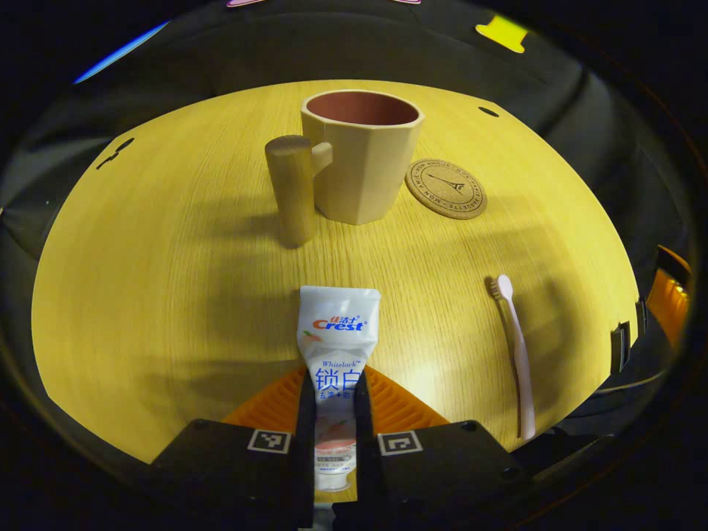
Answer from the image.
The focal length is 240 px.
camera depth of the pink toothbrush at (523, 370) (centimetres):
14.4
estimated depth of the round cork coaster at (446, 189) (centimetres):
22.2
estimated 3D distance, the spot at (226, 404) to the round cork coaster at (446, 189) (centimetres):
29.4
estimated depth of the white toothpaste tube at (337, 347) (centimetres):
12.7
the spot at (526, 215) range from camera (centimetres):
22.4
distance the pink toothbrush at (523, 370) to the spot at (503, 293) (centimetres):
8.1
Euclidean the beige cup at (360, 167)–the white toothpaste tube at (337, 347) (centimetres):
12.3
